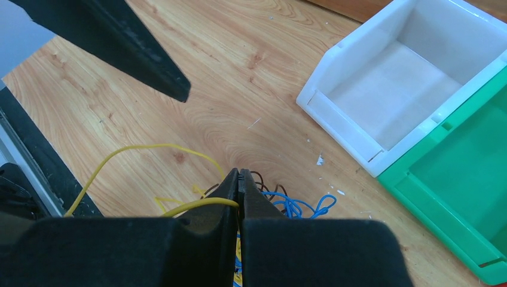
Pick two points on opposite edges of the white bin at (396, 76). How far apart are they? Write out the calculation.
True span ≈ 12.1 cm
Edges: (366, 22), (447, 116)
Span in pixels = √((447 − 366)² + (116 − 22)²) = 124 px
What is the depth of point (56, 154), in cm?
36.5
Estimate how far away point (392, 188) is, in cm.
24.6
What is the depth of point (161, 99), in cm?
36.5
